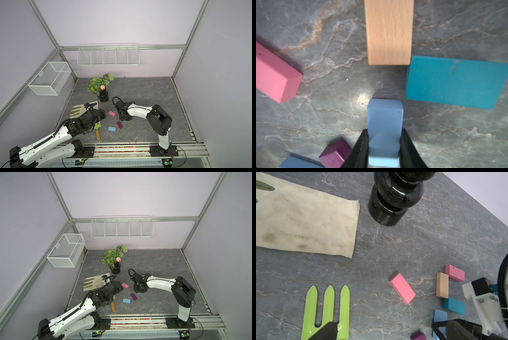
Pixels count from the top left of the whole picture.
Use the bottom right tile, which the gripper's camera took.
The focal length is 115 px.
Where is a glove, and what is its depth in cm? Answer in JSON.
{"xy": [294, 220], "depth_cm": 20.8}
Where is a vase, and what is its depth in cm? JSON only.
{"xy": [394, 197], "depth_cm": 21.0}
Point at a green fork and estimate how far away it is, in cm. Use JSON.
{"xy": [326, 312], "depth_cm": 19.9}
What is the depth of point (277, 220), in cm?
19.6
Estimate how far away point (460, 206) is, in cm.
44.8
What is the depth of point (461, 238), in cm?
40.2
